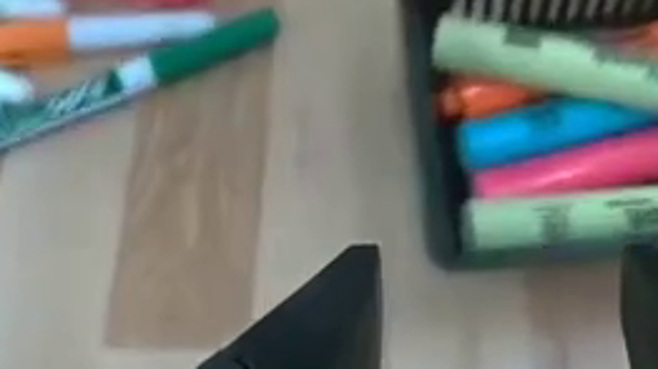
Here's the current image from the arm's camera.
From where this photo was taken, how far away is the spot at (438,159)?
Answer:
22.1 cm
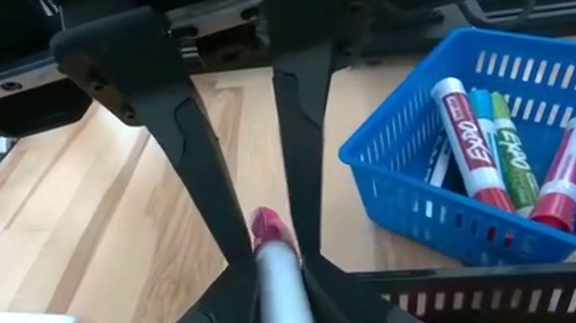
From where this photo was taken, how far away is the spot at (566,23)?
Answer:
38.4 cm
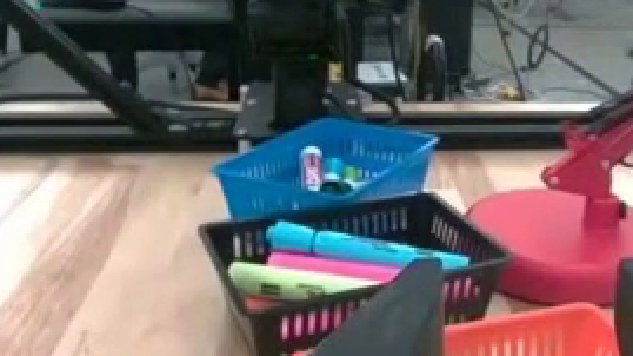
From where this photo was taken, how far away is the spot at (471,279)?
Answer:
41.8 cm
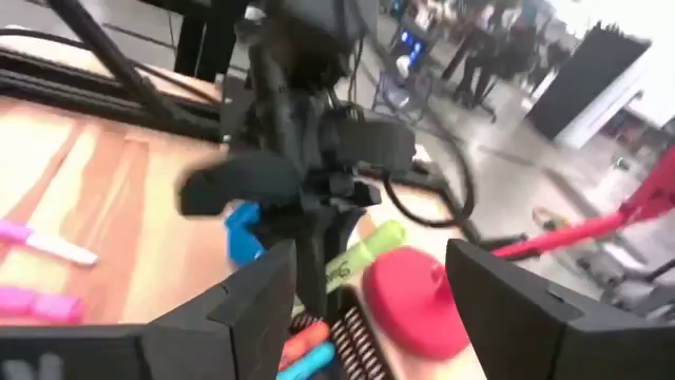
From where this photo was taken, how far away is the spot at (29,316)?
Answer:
24.8 cm
